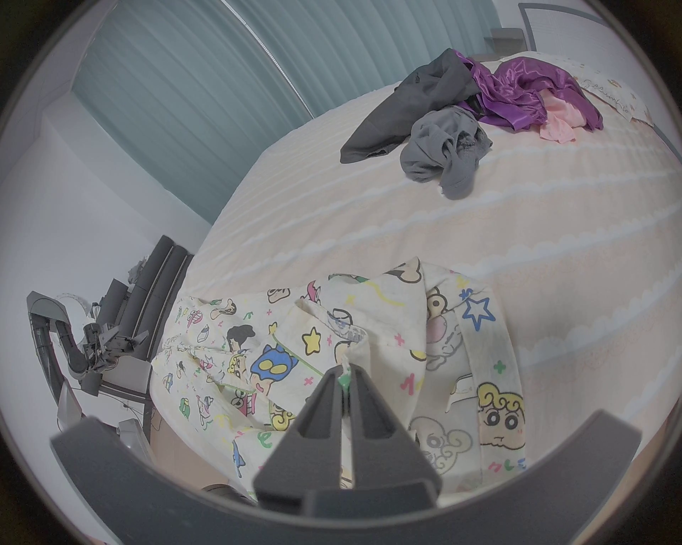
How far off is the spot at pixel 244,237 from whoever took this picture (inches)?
15.5 inches
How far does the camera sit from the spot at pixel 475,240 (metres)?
0.145 metres
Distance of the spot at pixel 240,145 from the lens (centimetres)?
126.5 centimetres
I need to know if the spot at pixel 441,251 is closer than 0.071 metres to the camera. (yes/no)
no
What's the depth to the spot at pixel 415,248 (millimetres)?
173 millimetres
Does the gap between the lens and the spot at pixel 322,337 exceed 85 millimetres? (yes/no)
yes
